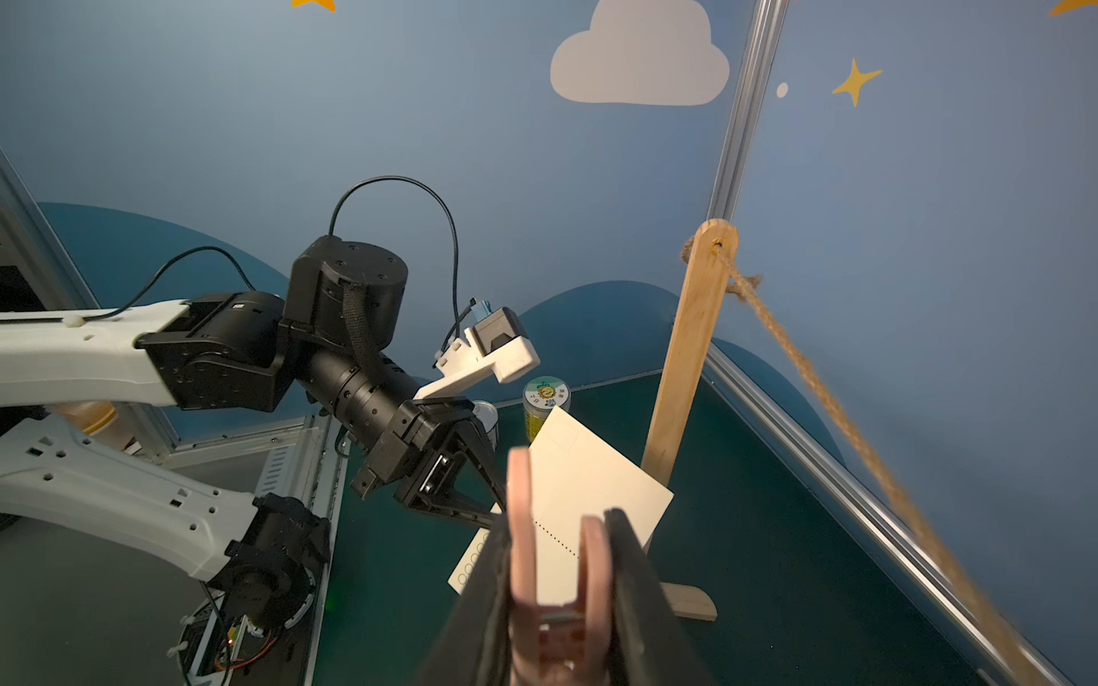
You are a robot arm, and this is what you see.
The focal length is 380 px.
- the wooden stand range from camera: 280 millimetres
